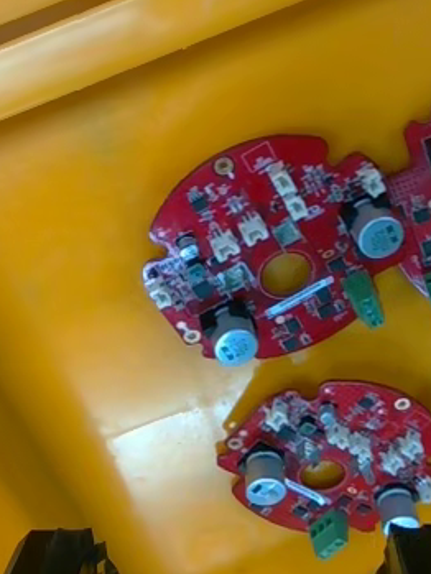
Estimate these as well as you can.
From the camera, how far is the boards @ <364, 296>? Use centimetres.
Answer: 23.3 cm
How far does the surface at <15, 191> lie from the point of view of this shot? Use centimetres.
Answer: 22.0 cm
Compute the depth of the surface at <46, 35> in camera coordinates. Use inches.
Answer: 5.5 in
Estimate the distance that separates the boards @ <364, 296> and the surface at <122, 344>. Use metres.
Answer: 0.093 m
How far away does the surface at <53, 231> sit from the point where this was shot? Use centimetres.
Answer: 22.7 cm
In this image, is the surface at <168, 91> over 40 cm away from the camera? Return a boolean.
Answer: false
